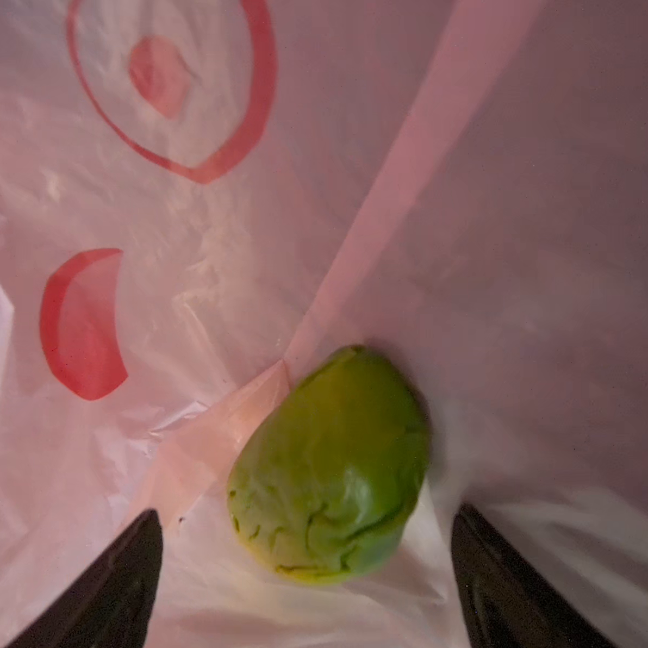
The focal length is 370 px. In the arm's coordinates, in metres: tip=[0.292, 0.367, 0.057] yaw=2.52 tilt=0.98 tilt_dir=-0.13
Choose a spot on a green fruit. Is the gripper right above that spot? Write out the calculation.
Green fruit: at (329, 478)
Where the gripper would land: (301, 526)
Offset right in the image ≈ 0.001 m
Offset up in the image ≈ 0.023 m
Image right, in the arm's axes = (cos(yaw), sin(yaw)) = (cos(2.52), sin(2.52)) = (-0.813, 0.582)
Image up, in the arm's axes = (-sin(yaw), cos(yaw)) = (-0.582, -0.813)
Move = offset right × image right + offset up × image up = 0.001 × (-0.813, 0.582) + 0.023 × (-0.582, -0.813) = (-0.014, -0.018) m
New position = tip + move = (0.292, 0.367) + (-0.014, -0.018) = (0.278, 0.349) m
Distance to move = √((-0.014)² + (-0.018)²) = 0.023 m
Lined up (within 0.02 m)? 0.023 ≥ 0.02, so no
